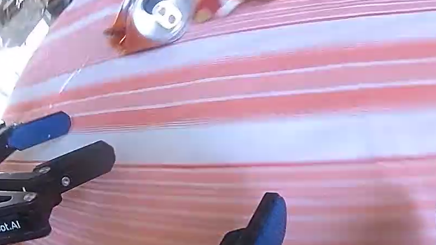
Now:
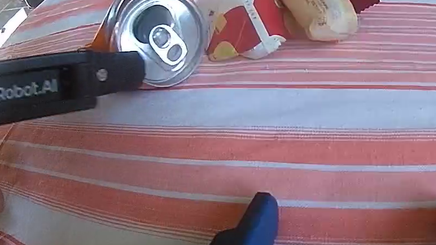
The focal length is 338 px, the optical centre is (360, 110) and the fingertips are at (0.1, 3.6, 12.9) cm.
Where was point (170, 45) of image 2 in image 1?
[167, 16]
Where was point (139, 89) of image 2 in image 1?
[145, 50]
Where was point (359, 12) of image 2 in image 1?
out of view
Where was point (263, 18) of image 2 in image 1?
out of view
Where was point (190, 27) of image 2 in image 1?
[182, 2]
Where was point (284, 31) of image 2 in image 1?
out of view
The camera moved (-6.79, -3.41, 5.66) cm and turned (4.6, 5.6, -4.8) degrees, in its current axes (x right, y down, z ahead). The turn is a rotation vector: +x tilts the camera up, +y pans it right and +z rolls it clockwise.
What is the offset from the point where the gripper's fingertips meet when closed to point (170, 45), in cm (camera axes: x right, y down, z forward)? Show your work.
Match in image 1: (167, 16)
Lens distortion: too large to triangulate
Depth ≈ 14.3 cm
Right of the camera ≈ -9.2 cm
Down from the camera ≈ -3.2 cm
From the fingertips = (right, down, depth) - fingertips = (-9.2, -3.2, 14.3) - (0.1, 3.6, 12.9) = (-9.3, -6.8, 1.4) cm
Is that point where the fingertips would close? no
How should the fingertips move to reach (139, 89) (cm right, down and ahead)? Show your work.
Match in image 1: (145, 50)
Lens distortion: too large to triangulate
Depth ≈ 16.2 cm
Right of the camera ≈ -12.5 cm
Down from the camera ≈ -1.2 cm
From the fingertips = (right, down, depth) - fingertips = (-12.5, -1.2, 16.2) - (0.1, 3.6, 12.9) = (-12.6, -4.8, 3.3) cm
Is that point where the fingertips would close? no
